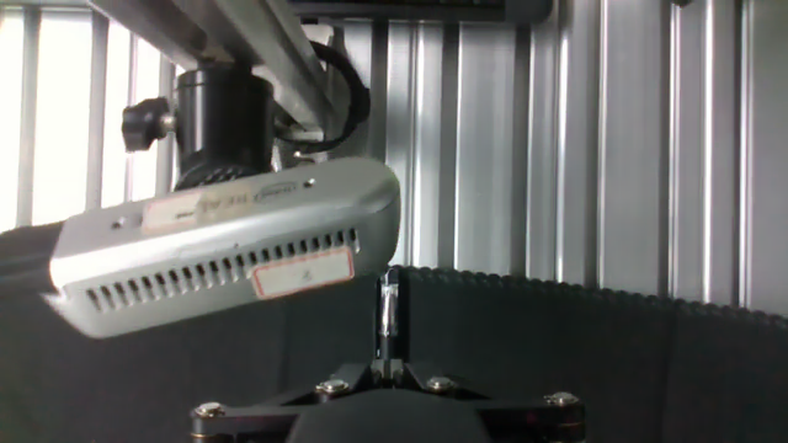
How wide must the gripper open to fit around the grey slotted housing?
Approximately 1.2 inches
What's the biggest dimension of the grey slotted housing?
Approximately 3.1 inches
